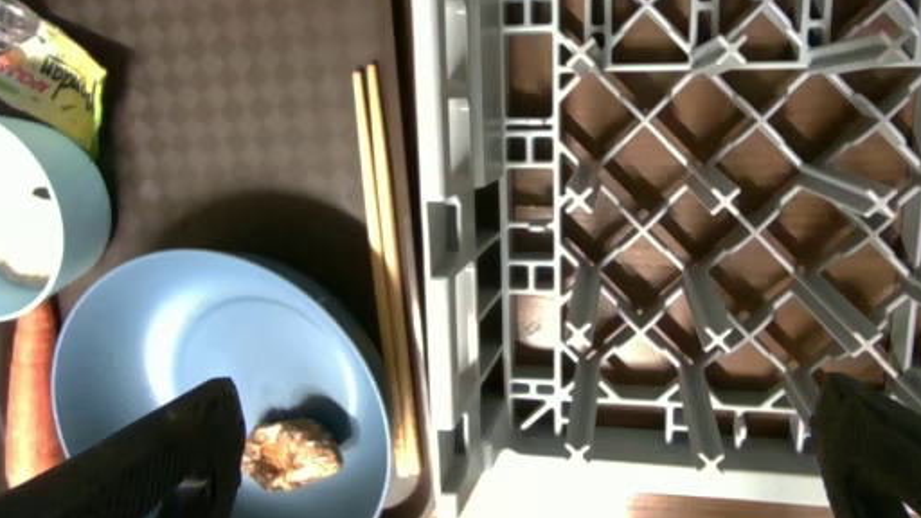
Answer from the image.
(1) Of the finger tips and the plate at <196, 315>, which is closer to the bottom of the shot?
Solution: the finger tips
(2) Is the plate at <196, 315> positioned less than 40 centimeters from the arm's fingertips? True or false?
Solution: true
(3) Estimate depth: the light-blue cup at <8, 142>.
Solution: approx. 33.5 centimeters
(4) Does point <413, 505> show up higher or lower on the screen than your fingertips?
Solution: lower
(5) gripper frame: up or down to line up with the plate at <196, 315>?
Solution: down
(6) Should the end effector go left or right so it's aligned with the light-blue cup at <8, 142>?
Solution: left
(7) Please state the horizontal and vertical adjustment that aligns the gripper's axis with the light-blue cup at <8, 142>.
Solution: left 30.5 centimeters, down 3.1 centimeters
